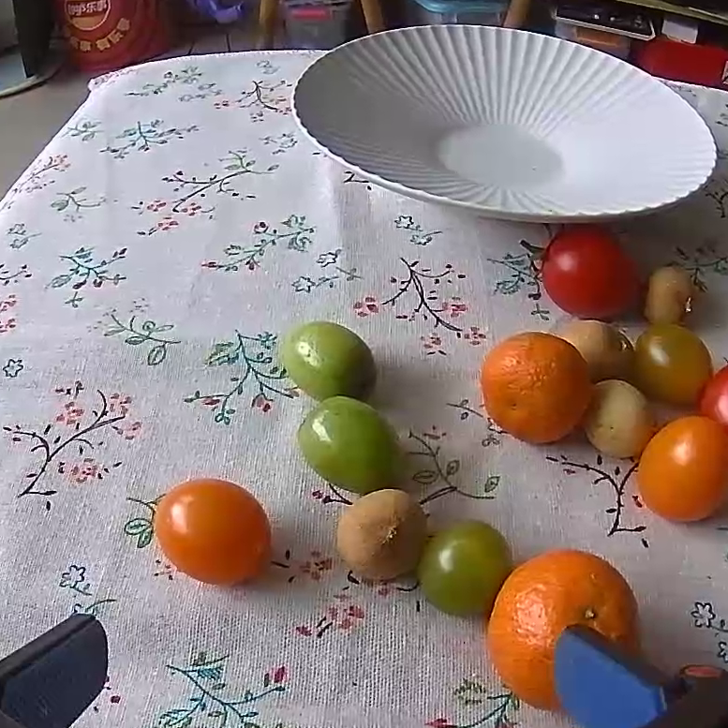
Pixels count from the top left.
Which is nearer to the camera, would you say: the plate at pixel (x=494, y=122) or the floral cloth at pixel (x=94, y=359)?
The floral cloth.
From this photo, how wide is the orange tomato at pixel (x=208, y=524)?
About 3.4 centimetres.
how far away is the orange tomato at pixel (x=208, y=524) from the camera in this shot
About 19.5 centimetres.
